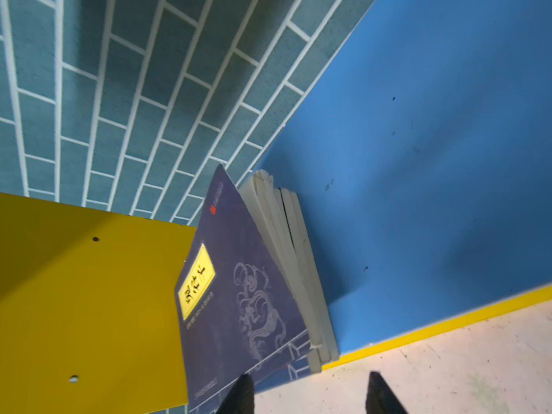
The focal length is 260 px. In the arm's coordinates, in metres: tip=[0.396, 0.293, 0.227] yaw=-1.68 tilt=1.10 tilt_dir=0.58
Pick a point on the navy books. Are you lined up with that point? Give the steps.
Navy books: pixel (241, 300)
Where the gripper would land if it went straight down: (499, 348)
Error right in the picture ≈ -0.099 m
Error up in the picture ≈ 0.035 m
Picture right, in the arm's axes = (cos(yaw), sin(yaw)) = (cos(-1.68), sin(-1.68)) = (-0.109, -0.994)
Picture up, in the arm's axes = (-sin(yaw), cos(yaw)) = (0.994, -0.109)
Move = error right × picture right + error up × picture up = -0.099 × (-0.109, -0.994) + 0.035 × (0.994, -0.109) = (0.046, 0.095) m
Goal = tip + move = (0.396, 0.293) + (0.046, 0.095) = (0.442, 0.388) m
Distance to move = √(0.046² + 0.095²) = 0.106 m
Lined up (within 0.02 m)? 0.106 ≥ 0.02, so no
